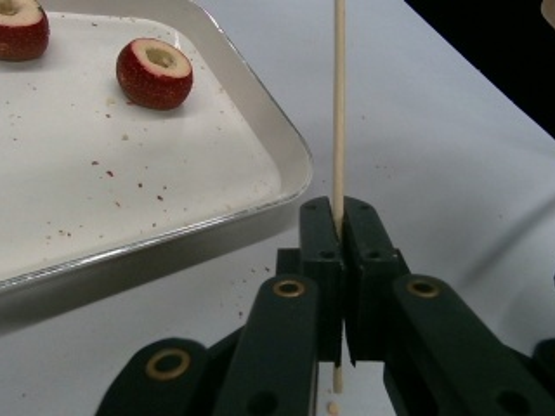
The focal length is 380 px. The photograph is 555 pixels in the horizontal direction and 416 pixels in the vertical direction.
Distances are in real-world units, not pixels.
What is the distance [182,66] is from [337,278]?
131mm

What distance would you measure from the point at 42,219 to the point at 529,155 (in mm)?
362

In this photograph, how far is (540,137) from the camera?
35.7cm

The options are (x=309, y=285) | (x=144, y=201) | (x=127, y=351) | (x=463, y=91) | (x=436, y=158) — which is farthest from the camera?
(x=463, y=91)

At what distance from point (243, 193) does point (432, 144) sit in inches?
6.47

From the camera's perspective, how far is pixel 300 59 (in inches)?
10.24

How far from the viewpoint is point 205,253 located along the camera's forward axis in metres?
0.143

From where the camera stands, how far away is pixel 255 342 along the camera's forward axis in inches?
2.25

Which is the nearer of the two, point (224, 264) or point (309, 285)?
point (309, 285)

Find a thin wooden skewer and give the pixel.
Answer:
(339, 104)

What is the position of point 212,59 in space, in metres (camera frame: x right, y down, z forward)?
(-0.035, -0.080, 0.206)

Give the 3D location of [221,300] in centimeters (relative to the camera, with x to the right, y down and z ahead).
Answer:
(-2.0, 3.3, 13.4)

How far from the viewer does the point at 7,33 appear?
14.4 centimetres

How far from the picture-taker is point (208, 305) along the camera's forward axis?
0.430ft

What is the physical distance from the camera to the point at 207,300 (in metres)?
0.132

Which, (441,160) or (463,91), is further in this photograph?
(463,91)

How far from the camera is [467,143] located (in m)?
0.286

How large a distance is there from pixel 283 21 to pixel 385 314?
26.9 cm
